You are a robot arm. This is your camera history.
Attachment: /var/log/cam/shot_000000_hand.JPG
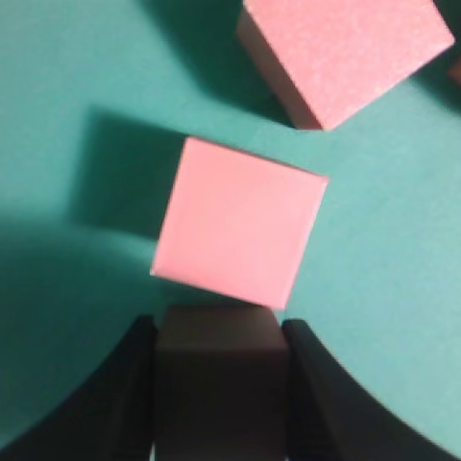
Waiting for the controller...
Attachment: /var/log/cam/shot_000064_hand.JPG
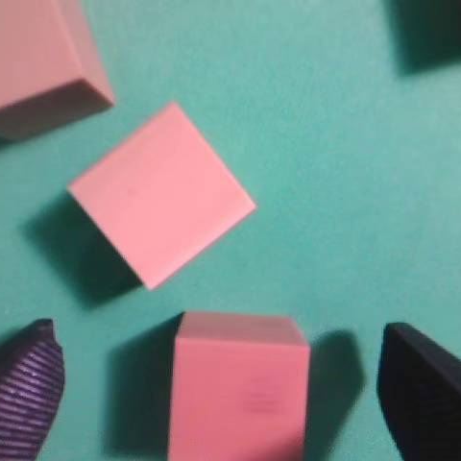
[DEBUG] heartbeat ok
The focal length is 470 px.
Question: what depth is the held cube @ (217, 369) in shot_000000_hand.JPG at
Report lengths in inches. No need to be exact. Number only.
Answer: 4

